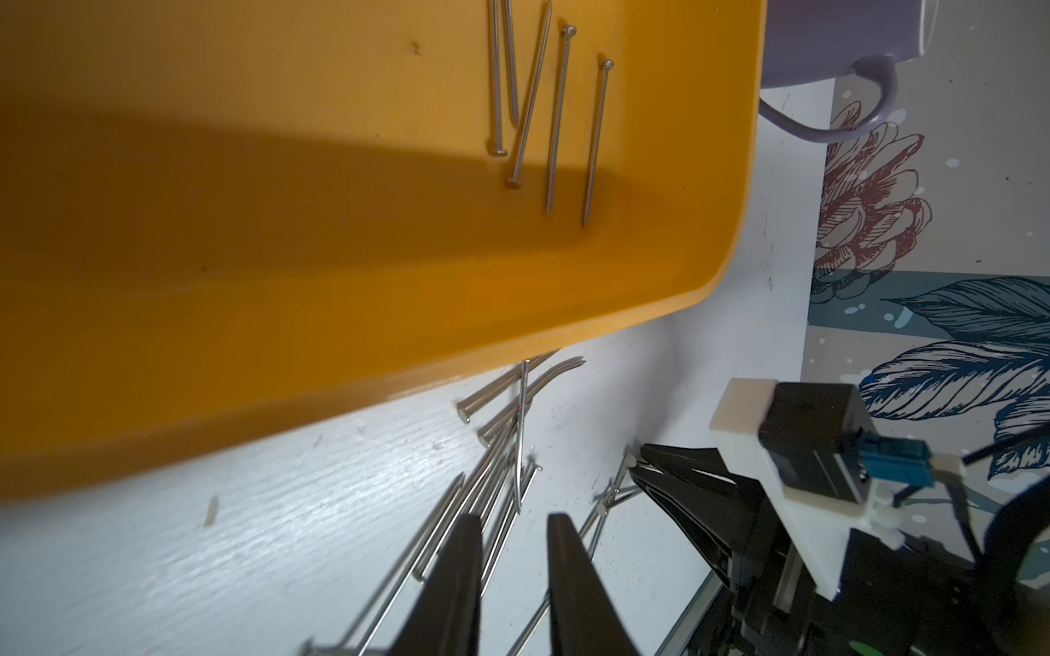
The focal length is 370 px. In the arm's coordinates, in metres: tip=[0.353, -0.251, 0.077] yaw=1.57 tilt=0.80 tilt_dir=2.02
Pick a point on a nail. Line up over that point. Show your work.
Nail: pixel (607, 64)
Where the gripper would land: (410, 443)
Gap right in the image ≈ 0.103 m
Gap up in the image ≈ 0.151 m
Image right, in the arm's axes = (cos(yaw), sin(yaw)) = (cos(1.57), sin(1.57)) = (0.001, 1.000)
Image up, in the arm's axes = (-sin(yaw), cos(yaw)) = (-1.000, 0.001)
Move = gap right × image right + gap up × image up = 0.103 × (0.001, 1.000) + 0.151 × (-1.000, 0.001) = (-0.151, 0.103) m
New position = tip + move = (0.353, -0.251) + (-0.151, 0.103) = (0.202, -0.148) m
Distance to move = √((-0.151)² + 0.103²) = 0.183 m
Lined up before the move (within 0.02 m)? 0.183 ≥ 0.02, so no
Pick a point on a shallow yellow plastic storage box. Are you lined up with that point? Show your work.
Shallow yellow plastic storage box: pixel (275, 253)
Where the gripper would land: (410, 443)
Gap right in the image ≈ -0.038 m
Gap up in the image ≈ 0.066 m
Image right, in the arm's axes = (cos(yaw), sin(yaw)) = (cos(1.57), sin(1.57)) = (0.001, 1.000)
Image up, in the arm's axes = (-sin(yaw), cos(yaw)) = (-1.000, 0.001)
Move = gap right × image right + gap up × image up = -0.038 × (0.001, 1.000) + 0.066 × (-1.000, 0.001) = (-0.066, -0.038) m
New position = tip + move = (0.353, -0.251) + (-0.066, -0.038) = (0.287, -0.289) m
Distance to move = √((-0.066)² + (-0.038)²) = 0.076 m
Lined up (within 0.02 m)? 0.076 ≥ 0.02, so no
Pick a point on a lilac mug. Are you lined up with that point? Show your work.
Lilac mug: pixel (826, 37)
Where the gripper would land: (410, 443)
Gap right in the image ≈ 0.213 m
Gap up in the image ≈ 0.175 m
Image right, in the arm's axes = (cos(yaw), sin(yaw)) = (cos(1.57), sin(1.57)) = (0.001, 1.000)
Image up, in the arm's axes = (-sin(yaw), cos(yaw)) = (-1.000, 0.001)
Move = gap right × image right + gap up × image up = 0.213 × (0.001, 1.000) + 0.175 × (-1.000, 0.001) = (-0.175, 0.213) m
New position = tip + move = (0.353, -0.251) + (-0.175, 0.213) = (0.178, -0.038) m
Distance to move = √((-0.175)² + 0.213²) = 0.276 m
Lined up (within 0.02 m)? 0.276 ≥ 0.02, so no
